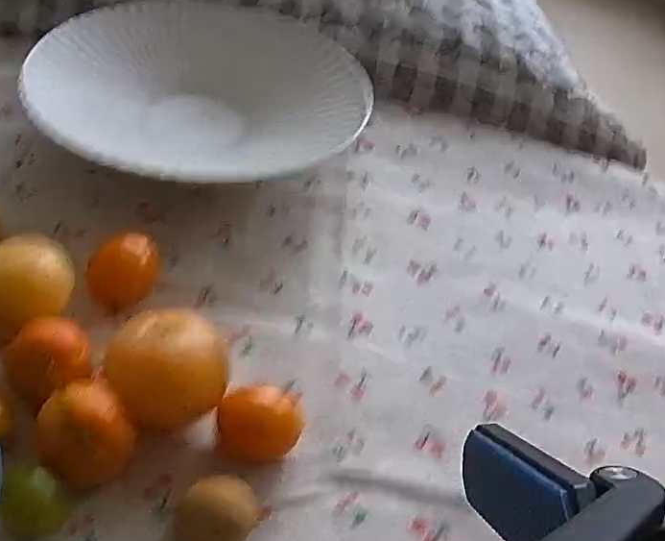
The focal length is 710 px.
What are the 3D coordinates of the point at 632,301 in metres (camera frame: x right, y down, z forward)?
(0.188, 0.019, 0.418)

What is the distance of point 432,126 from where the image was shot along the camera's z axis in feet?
1.63

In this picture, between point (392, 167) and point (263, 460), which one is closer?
point (263, 460)

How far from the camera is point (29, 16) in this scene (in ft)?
1.56

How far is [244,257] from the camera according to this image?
1.209ft

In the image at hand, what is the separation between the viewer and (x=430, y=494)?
0.29 m

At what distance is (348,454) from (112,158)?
18.6 cm

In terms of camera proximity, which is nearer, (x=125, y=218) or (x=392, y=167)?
(x=125, y=218)

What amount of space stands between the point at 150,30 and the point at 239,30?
0.206 feet

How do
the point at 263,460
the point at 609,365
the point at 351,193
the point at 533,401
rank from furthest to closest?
the point at 351,193, the point at 609,365, the point at 533,401, the point at 263,460

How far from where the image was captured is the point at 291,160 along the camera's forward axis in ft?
1.25

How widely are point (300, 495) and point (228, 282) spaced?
0.394 ft

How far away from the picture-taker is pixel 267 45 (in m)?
0.48

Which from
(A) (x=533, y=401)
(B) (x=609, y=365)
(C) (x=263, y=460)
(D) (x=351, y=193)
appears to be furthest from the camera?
(D) (x=351, y=193)

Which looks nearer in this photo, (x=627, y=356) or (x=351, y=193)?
(x=627, y=356)

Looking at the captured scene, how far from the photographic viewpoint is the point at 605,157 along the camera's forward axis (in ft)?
1.75

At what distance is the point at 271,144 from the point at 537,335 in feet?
0.61

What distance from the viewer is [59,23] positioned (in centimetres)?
48.1

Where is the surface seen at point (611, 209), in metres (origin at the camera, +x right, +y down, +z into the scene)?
(0.202, -0.042, 0.487)

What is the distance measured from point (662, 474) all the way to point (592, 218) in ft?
0.67

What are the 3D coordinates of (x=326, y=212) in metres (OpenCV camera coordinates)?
(-0.003, -0.033, 0.407)

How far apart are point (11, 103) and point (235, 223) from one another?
18.2 cm

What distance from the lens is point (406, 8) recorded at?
1.683 feet
